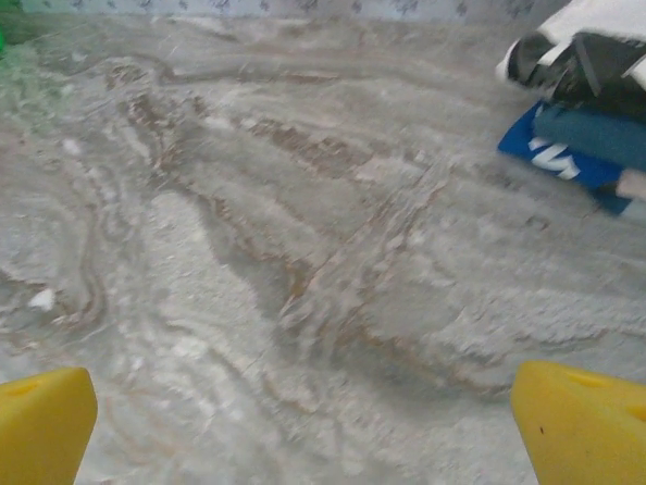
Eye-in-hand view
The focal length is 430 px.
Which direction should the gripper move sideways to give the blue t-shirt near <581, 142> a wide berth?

Left.

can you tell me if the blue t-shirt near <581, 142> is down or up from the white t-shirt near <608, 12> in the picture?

Down.

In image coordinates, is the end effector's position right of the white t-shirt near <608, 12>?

No.

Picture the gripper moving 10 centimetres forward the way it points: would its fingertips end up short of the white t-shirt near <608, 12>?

Yes.

